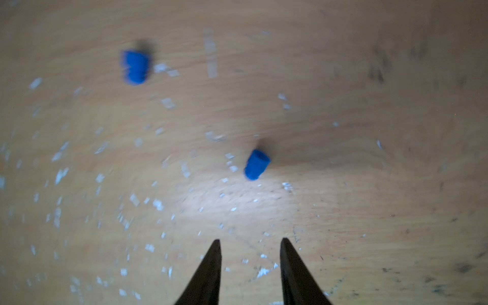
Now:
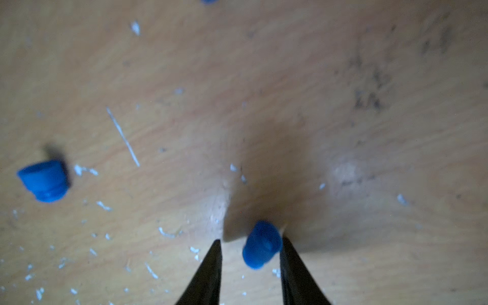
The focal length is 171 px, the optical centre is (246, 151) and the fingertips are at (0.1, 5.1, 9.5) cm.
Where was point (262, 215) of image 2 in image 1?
[289, 137]
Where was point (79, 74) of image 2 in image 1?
out of view
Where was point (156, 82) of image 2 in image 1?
[251, 21]
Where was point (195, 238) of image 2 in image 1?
[234, 146]
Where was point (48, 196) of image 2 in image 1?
[132, 78]
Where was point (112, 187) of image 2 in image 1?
[183, 89]
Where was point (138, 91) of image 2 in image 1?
[235, 23]
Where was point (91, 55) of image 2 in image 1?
out of view
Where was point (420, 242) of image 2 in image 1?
[382, 177]
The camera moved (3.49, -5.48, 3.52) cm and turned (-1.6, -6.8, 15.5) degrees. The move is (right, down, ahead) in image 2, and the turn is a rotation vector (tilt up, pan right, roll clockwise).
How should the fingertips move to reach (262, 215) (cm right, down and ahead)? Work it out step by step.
Same point in image 1: (289, 137)
Lens distortion: small
Without the rotation = (289, 137) rotated by (1.6, 6.8, -15.5) degrees = (305, 117)
Disparity in y = 117 - 215 = -98 px
Pixels from centre = 117 - 151 = -34 px
Depth = (focal length * move down - pixels from centre * move ahead) / disparity = (171 * (-5.48) - (-34) * 3.52) / (-98) = (-937.08 - (-119.68)) / (-98) = -817.4 / (-98) = 8.3 cm
Right of the camera = (x - centre x) * depth / focal length = (262 - 246) * 8.3 / 171 = 0.8 cm
Down from the camera = (y - centre y) * depth / focal length = (215 - 151) * 8.3 / 171 = 3.1 cm
Offset = (right, down, depth) - fingertips = (0.8, 3.1, 8.3) - (0.1, 5.1, 9.5) = (0.7, -2.0, -1.2) cm
Is that point where the fingertips would close? no
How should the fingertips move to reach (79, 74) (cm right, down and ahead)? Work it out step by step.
Same point in image 1: out of view, so can't triangulate
Estimated depth: about 8.2 cm
Right of the camera: about -8.1 cm
Down from the camera: about -3.5 cm
Offset = (right, down, depth) - fingertips = (-8.1, -3.5, 8.2) - (0.1, 5.1, 9.5) = (-8.2, -8.6, -1.3) cm
Is that point where the fingertips would close? no
